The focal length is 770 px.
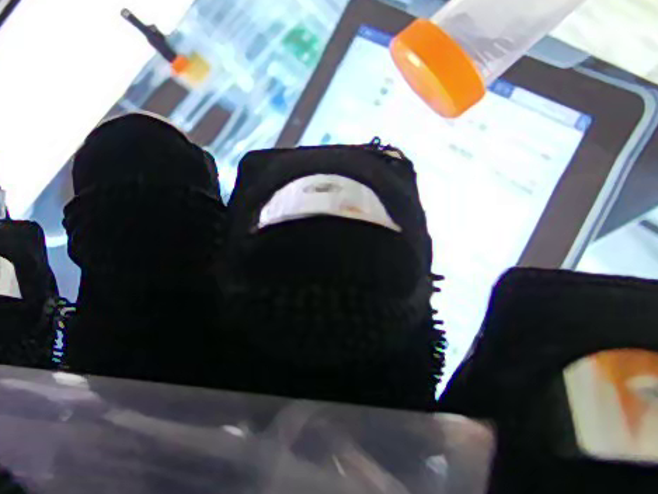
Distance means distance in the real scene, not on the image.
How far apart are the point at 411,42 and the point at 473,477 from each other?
0.21m

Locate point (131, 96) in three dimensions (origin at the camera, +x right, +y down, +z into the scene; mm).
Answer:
(-285, -219, 1076)

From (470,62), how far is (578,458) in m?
0.21

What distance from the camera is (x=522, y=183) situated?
0.77 metres

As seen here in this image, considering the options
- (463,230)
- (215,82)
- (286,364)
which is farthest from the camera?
(215,82)

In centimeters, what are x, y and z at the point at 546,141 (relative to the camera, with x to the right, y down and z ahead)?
(19.4, -9.9, 78.0)

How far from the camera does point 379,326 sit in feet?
0.31

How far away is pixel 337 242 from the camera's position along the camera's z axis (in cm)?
9.5

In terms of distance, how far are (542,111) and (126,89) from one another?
571 mm

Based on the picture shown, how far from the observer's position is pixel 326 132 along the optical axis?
3.039 feet

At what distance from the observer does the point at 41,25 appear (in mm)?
1290

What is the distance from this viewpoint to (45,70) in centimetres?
121.1

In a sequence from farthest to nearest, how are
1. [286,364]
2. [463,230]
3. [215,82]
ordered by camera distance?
[215,82]
[463,230]
[286,364]

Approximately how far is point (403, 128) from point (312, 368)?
79.3 centimetres

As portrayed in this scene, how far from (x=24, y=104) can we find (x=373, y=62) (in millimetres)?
620

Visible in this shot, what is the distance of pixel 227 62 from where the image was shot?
3.393 feet

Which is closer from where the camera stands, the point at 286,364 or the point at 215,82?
the point at 286,364

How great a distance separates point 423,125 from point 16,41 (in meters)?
0.84

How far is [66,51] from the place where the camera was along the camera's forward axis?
1202mm

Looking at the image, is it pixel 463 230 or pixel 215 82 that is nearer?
pixel 463 230

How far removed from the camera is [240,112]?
3.292 feet

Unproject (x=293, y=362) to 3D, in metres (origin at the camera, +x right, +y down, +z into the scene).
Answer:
(-0.005, 0.014, 0.095)
